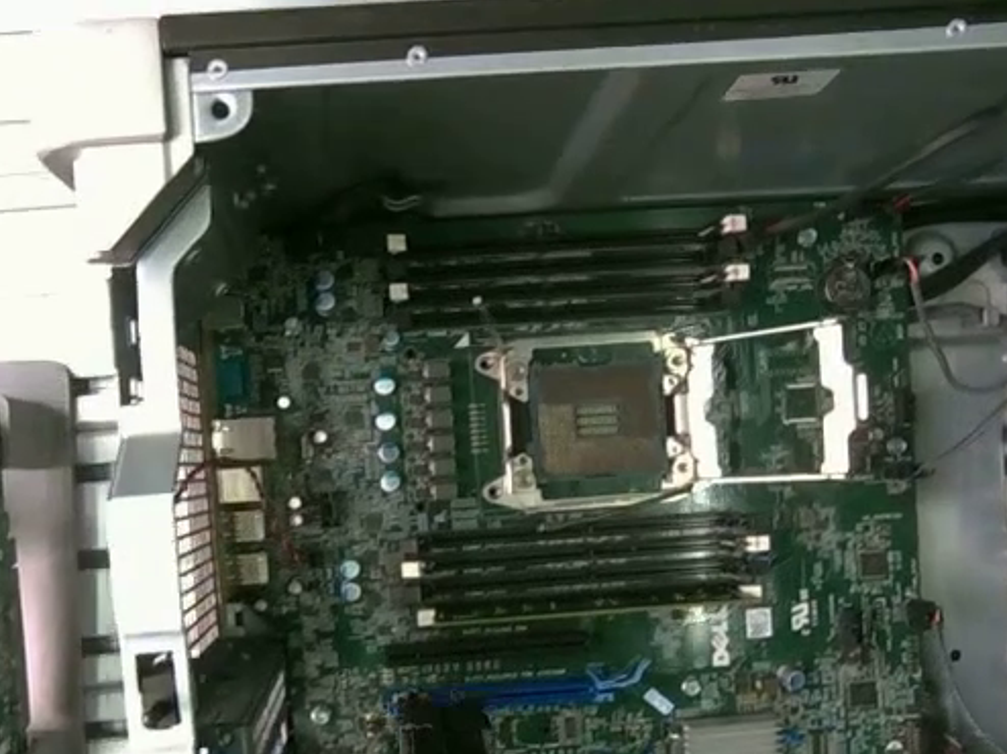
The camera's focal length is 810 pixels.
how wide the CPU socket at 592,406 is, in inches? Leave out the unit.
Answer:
3.1
